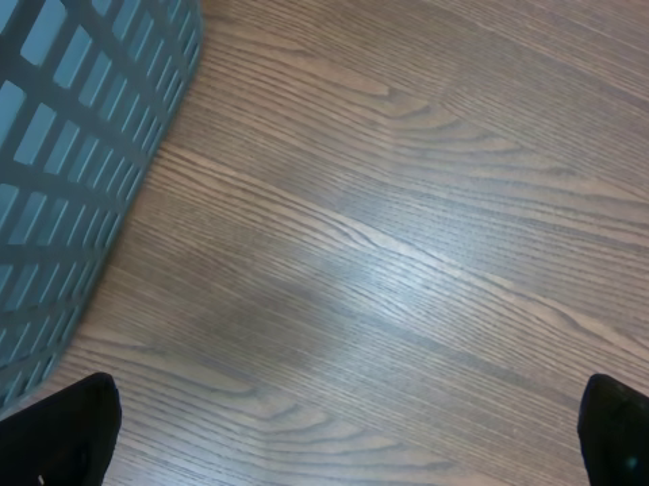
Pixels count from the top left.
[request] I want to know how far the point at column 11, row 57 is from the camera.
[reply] Around 15.7 cm.
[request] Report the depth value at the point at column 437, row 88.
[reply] Around 38.5 cm.
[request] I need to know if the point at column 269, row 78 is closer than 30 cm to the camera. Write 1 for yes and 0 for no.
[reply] 0
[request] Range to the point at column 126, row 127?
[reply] Around 27.8 cm.
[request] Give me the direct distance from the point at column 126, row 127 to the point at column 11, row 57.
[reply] Around 12.3 cm.
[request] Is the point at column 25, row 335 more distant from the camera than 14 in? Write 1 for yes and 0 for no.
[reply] 0
